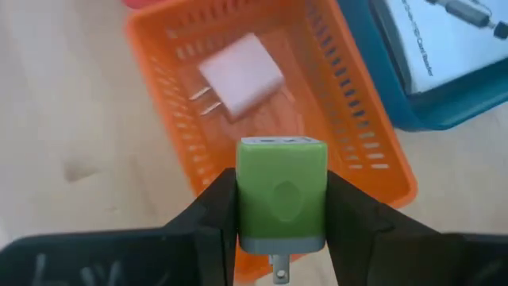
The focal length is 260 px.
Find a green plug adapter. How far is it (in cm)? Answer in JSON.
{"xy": [282, 195], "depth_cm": 9.0}
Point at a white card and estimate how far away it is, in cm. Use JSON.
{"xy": [452, 36], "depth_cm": 19.9}
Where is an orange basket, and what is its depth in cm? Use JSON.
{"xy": [365, 136], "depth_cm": 17.3}
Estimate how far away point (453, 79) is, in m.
0.200
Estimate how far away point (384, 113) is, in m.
0.155
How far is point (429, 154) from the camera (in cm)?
21.0
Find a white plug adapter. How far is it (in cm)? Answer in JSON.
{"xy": [241, 73], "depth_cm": 16.7}
